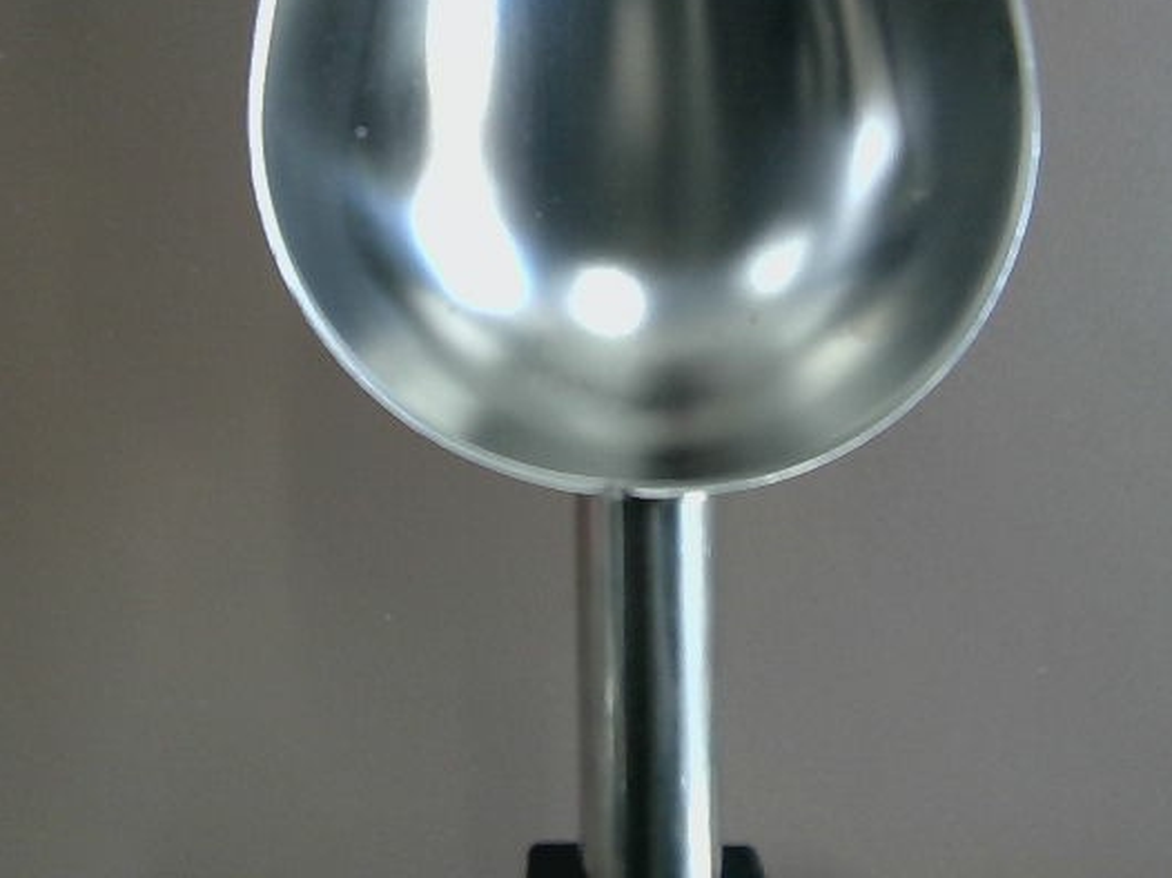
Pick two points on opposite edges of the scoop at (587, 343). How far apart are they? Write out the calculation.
True size ≈ 7.7 cm
Edge pixels: (326, 343), (968, 343)
Size in the image = 968 - 326 = 642 px
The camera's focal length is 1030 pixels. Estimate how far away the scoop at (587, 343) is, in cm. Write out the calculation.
Distance = focal length × true size / size in the image = 1030 × 7.7 / 642 = 12.4 cm
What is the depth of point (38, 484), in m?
0.220
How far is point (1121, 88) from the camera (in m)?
0.211
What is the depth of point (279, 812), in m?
0.229
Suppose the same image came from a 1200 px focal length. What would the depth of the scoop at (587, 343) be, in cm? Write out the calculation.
Distance = focal length × true size / size in the image = 1200 × 7.7 / 642 = 14.4 cm
